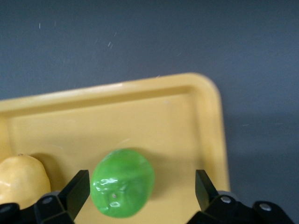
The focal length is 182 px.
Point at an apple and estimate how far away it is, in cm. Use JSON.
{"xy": [123, 183], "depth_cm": 18.9}
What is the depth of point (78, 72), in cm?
25.4
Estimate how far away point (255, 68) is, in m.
0.233
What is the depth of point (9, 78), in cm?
26.4
